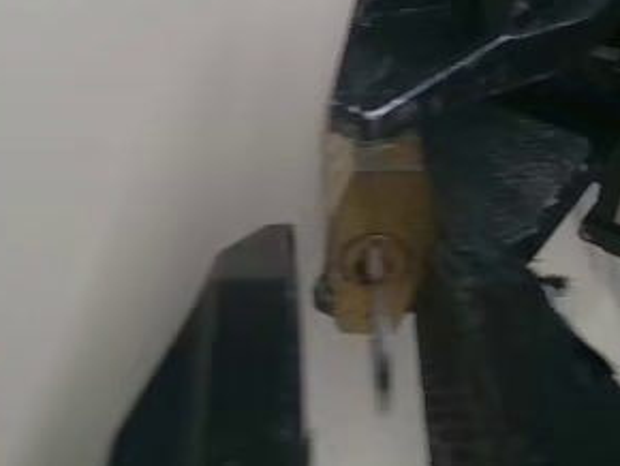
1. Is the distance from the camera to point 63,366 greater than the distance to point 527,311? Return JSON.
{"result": true}
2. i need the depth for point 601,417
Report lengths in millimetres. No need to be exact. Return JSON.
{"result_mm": 68}
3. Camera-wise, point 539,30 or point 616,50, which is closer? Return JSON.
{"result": "point 539,30"}
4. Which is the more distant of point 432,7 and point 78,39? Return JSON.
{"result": "point 78,39"}
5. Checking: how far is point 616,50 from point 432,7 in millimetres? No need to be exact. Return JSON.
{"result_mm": 41}
